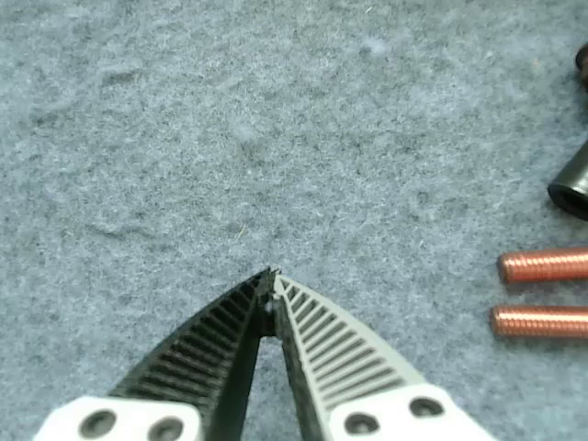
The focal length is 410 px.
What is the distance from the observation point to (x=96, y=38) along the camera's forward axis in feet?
0.528

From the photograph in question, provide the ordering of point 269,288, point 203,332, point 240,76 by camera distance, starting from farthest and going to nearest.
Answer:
point 240,76 > point 269,288 > point 203,332

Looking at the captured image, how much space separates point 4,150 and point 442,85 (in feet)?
0.544

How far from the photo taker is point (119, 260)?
150mm

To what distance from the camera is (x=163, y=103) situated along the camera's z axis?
0.503 feet

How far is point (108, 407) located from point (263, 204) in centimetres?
8.3

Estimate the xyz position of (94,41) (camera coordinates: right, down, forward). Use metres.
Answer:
(-0.077, -0.069, 0.161)

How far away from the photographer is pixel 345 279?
136 millimetres

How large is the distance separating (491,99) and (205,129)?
0.318 ft

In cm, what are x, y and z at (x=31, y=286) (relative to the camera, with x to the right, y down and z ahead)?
(-9.8, 2.5, 15.5)

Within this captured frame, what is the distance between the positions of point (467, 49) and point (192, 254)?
0.115 meters

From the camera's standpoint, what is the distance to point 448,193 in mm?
133

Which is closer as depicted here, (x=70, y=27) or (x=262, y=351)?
(x=262, y=351)

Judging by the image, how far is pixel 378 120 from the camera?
139 mm

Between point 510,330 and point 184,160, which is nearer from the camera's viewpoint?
point 510,330

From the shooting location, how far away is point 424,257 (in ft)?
0.435

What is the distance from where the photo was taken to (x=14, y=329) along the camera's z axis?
155 mm

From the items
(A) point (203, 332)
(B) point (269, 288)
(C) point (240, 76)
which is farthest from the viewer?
(C) point (240, 76)

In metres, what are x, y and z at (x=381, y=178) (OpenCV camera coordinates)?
(0.029, -0.014, 0.137)

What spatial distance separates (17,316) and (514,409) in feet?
0.567

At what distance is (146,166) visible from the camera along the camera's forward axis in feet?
0.499

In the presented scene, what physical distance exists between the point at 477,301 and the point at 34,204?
16.1 centimetres

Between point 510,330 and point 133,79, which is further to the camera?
point 133,79
